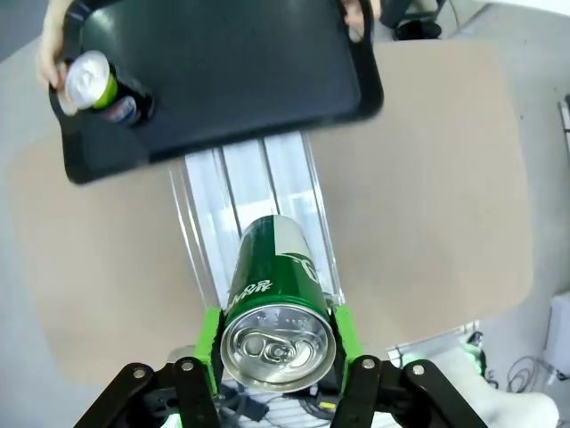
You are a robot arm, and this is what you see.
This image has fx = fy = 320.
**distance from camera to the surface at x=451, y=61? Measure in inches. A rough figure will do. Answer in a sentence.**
I'd estimate 21 inches.

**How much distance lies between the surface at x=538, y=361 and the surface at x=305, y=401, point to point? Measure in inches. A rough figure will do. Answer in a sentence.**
My estimate is 77 inches.

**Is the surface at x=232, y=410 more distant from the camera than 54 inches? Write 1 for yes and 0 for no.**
0

